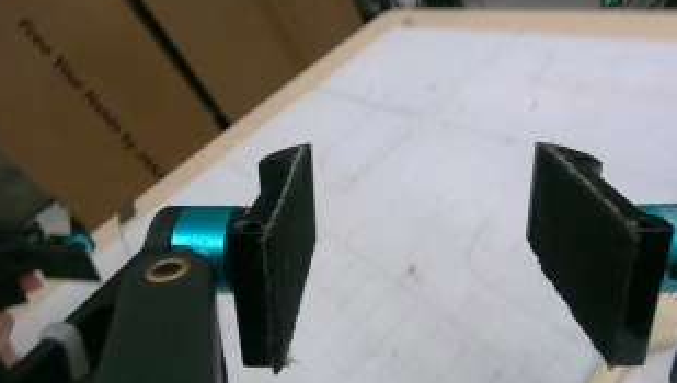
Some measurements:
The camera is separated from pixel 244,303 by 7 cm.
The camera is separated from pixel 336,257 by 32 cm.
In this image, the depth of pixel 575,141 is roughly 29 cm.
Between pixel 382,90 and pixel 388,285, the object deeper in the scene is pixel 382,90.
Pixel 671,187 sits 23 cm from the camera.
Looking through the camera, pixel 156,285 is about 7 cm away.
